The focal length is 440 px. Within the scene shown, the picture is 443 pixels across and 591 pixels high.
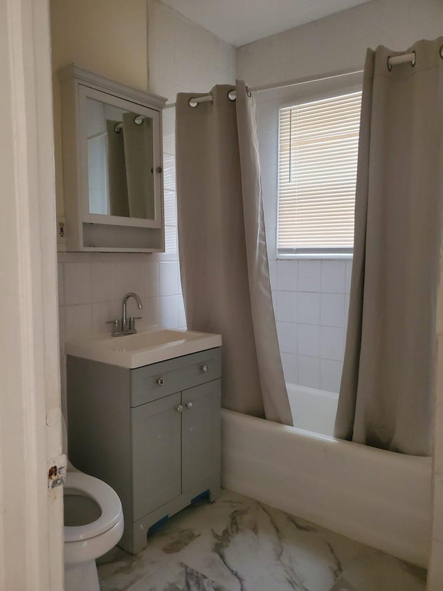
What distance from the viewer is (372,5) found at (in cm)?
244

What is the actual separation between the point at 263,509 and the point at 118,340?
1063 millimetres

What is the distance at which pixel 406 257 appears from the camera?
1744 mm

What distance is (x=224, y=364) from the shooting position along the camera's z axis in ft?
7.48

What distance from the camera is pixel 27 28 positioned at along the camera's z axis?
0.63m

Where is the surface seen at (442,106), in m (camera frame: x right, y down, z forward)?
(0.84, -0.72, 1.66)

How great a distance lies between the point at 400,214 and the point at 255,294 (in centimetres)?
74

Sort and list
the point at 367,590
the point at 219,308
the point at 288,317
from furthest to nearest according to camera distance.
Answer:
1. the point at 288,317
2. the point at 219,308
3. the point at 367,590

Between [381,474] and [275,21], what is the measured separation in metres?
2.56

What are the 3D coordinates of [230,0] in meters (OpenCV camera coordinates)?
(0.05, -1.62, 2.39)

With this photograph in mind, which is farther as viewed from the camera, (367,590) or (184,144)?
(184,144)

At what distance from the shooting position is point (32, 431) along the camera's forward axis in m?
0.69

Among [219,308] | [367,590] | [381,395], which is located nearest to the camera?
[367,590]

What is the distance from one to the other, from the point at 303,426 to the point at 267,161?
174 centimetres

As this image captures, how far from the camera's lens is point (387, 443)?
1.89m

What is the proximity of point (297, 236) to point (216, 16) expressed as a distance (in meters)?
1.40

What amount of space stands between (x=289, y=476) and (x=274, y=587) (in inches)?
19.9

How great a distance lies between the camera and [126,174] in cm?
221

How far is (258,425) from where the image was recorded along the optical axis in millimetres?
2137

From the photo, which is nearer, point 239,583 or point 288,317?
point 239,583

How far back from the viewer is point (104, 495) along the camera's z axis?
5.08 ft

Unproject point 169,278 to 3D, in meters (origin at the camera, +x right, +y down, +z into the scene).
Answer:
(-0.31, -0.10, 2.55)

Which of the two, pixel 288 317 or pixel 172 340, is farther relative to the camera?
pixel 288 317
